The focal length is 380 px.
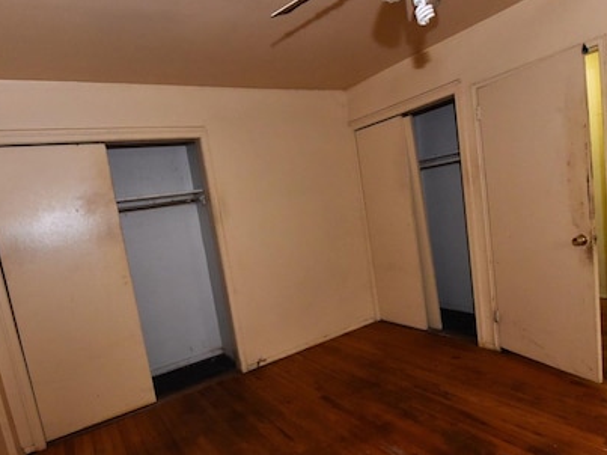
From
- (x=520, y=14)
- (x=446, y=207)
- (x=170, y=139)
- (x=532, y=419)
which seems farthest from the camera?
(x=446, y=207)

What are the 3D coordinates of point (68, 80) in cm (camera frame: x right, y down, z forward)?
(-160, -98, 270)

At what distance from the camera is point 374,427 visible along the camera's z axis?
2.20 m

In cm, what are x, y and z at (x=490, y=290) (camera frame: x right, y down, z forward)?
(148, 51, 296)

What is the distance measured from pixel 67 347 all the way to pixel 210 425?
1150 mm

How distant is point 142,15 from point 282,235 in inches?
78.8

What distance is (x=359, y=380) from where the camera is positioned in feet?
9.25

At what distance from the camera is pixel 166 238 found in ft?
12.0

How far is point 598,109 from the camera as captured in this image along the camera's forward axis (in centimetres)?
371

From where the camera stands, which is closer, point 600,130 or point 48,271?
point 48,271

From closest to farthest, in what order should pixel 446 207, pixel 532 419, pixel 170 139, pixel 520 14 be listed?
pixel 532 419 < pixel 520 14 < pixel 170 139 < pixel 446 207

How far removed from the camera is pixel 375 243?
13.1 ft

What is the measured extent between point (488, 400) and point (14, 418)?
3.07 metres

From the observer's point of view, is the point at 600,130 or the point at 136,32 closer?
the point at 136,32

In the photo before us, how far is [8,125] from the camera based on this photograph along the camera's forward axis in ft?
8.23

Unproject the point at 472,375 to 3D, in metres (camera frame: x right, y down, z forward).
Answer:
(1.21, 1.07, 2.63)

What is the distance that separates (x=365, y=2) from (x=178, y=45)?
1142 mm

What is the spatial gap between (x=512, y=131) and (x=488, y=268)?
1.03 m

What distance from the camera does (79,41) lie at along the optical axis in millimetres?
2208

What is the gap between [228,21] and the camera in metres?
2.24

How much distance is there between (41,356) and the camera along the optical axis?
2.55 metres

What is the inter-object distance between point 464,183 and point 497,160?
1.03 feet

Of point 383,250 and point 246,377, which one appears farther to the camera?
point 383,250
